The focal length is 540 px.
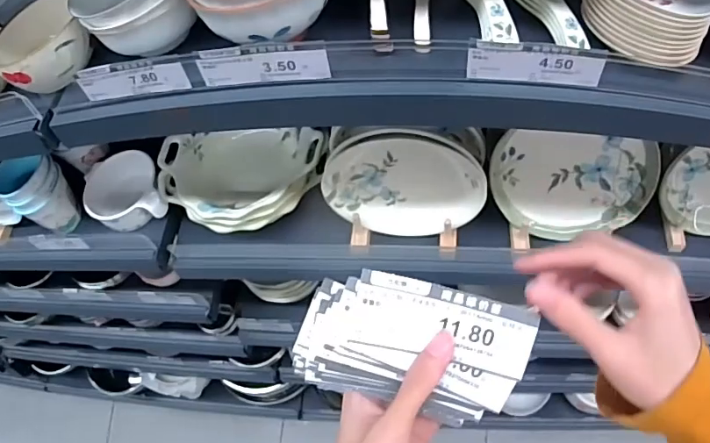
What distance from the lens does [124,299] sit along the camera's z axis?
854mm

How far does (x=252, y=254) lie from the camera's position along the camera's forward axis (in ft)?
2.23

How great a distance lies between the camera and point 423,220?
62.3cm

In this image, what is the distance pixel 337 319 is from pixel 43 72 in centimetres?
35.1

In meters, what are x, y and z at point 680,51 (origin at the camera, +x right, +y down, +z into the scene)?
(0.244, -0.141, 0.344)

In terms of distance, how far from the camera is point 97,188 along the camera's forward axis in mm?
695

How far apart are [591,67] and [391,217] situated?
330 mm

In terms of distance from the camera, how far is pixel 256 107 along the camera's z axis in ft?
2.08

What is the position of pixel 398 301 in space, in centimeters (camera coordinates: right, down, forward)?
(2.3, 4.3, 28.4)

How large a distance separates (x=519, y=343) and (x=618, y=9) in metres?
0.26

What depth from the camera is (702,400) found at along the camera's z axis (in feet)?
0.79

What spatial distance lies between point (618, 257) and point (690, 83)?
0.22 m

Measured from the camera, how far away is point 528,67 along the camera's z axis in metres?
0.37

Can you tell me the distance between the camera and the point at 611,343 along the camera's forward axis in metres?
0.25

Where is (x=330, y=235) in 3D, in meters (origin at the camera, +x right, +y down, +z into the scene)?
(-0.030, 0.016, 0.654)

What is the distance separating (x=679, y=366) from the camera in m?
0.24
